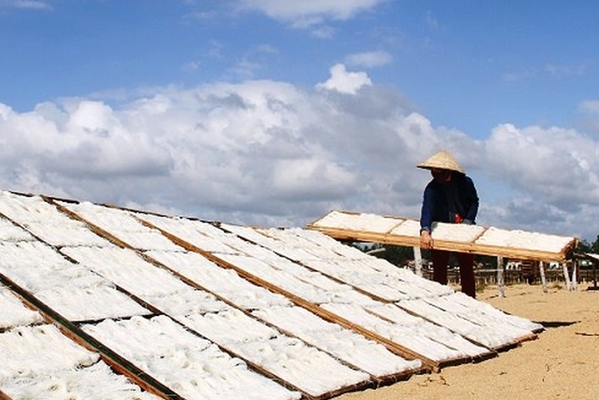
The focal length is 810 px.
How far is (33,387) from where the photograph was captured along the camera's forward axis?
3.22 m

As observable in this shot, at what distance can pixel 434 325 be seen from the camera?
675cm

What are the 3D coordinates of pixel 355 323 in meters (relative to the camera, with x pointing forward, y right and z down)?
(5.86, 0.40, 0.88)

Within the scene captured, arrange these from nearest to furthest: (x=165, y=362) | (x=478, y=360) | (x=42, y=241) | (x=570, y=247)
(x=165, y=362) → (x=42, y=241) → (x=478, y=360) → (x=570, y=247)

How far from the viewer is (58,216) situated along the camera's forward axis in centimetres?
577

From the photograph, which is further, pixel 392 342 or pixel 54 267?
pixel 392 342

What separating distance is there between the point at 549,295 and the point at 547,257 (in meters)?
6.87

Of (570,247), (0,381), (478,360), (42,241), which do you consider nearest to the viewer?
(0,381)

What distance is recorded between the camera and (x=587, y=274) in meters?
23.3

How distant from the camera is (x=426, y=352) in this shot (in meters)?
5.83

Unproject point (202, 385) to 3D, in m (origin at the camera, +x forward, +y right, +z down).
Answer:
(3.87, -0.47, 0.88)

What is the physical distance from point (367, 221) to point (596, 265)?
51.7 feet

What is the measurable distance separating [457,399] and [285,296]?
176 cm

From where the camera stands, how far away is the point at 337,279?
23.8ft

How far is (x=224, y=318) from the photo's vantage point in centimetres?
491

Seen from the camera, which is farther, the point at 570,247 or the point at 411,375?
the point at 570,247

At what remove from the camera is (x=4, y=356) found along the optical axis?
3.40 metres

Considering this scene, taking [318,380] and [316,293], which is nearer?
[318,380]

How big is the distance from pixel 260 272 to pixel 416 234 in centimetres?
320

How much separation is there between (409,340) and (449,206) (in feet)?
11.5

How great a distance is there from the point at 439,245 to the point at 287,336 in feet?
13.4

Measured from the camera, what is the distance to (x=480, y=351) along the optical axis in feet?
21.0

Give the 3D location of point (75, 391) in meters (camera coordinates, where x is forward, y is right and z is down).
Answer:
(3.31, -0.93, 0.79)
